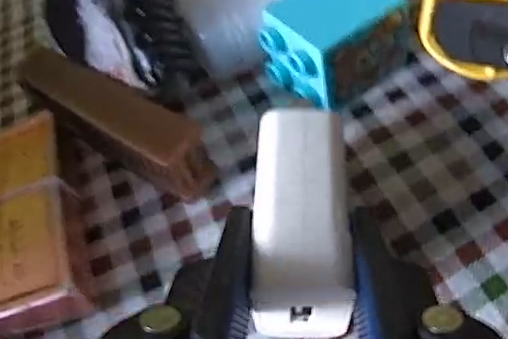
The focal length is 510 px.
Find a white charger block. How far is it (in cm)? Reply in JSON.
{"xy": [303, 291], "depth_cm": 9.8}
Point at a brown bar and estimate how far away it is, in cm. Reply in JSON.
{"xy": [159, 144], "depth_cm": 14.1}
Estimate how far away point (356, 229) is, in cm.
10.8
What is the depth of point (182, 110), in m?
0.182
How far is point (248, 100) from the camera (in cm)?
18.2
